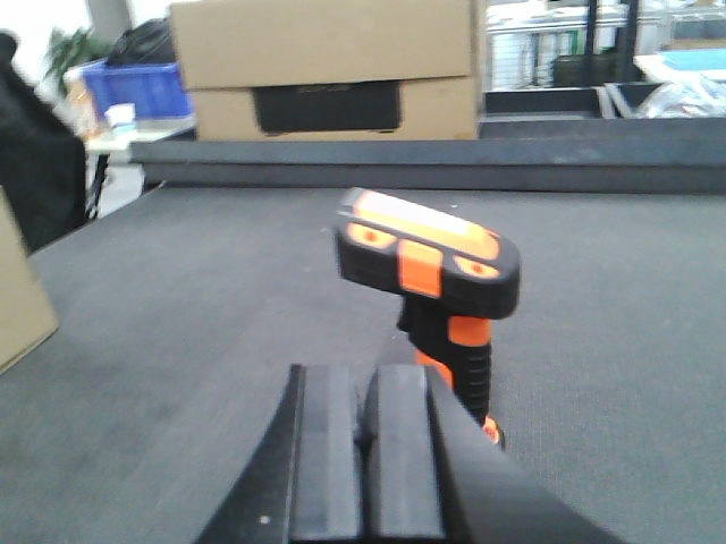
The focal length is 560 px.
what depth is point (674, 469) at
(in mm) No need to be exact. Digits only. 367
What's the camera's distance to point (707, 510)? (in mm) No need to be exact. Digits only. 338
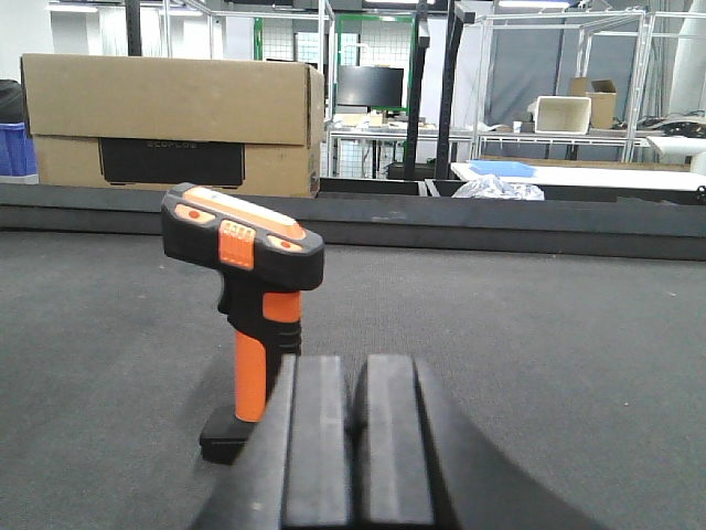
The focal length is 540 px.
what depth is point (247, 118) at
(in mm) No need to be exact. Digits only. 922
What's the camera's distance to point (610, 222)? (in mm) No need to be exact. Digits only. 911
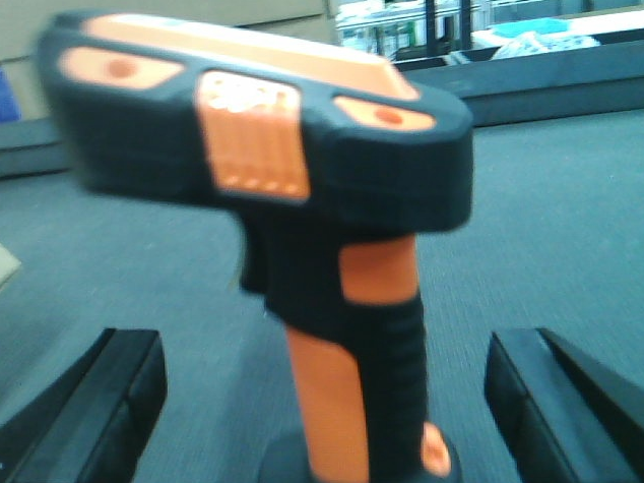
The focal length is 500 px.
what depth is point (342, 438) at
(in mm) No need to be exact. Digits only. 171
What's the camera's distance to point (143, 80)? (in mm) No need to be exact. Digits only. 111
